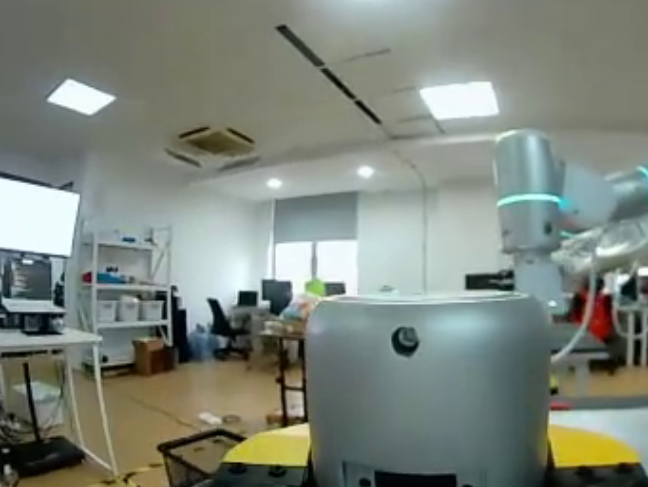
Point (571, 122) is at a depth of 3.3 metres.
Between point (318, 177) and point (225, 419), the more distant from the lens is point (318, 177).
Taking depth into account, point (626, 69) and point (633, 385) are 2.9 metres apart.
Going straight from point (571, 122) to point (318, 177) covers 3.2 metres.
From where the picture was taken, point (633, 16) is about 1.6 metres away.
Between point (626, 69) and point (633, 385), the greater distance from the camera belongs to point (633, 385).
Measured from the camera, point (413, 16) is 2.2 metres away.
